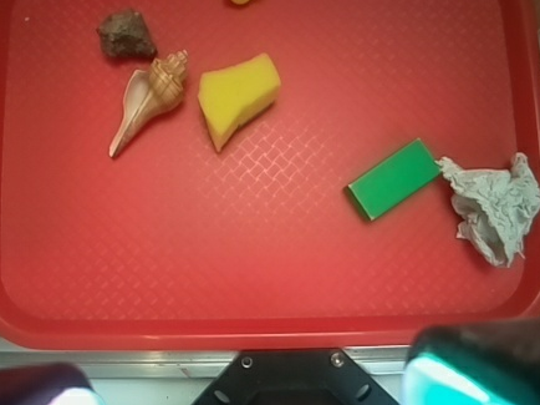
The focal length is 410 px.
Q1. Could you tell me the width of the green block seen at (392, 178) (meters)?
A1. 0.031 m

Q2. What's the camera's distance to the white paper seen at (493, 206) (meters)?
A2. 0.278 m

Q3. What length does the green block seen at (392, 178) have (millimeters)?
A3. 67 mm

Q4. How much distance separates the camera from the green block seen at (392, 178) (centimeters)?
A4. 29.2 cm

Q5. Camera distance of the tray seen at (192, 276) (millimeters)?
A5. 294 mm

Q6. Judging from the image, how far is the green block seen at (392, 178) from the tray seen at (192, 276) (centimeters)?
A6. 15.9 cm

